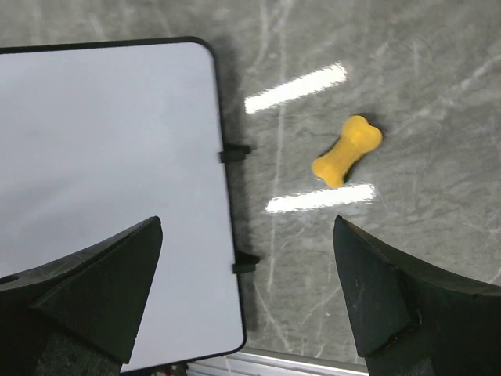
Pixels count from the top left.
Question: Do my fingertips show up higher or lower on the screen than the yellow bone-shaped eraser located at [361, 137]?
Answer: lower

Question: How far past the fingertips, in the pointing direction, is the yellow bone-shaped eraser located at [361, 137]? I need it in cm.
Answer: 13.5

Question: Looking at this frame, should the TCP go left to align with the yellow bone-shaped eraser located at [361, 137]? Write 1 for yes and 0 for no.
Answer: 0

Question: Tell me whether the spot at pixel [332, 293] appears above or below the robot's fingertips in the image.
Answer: below

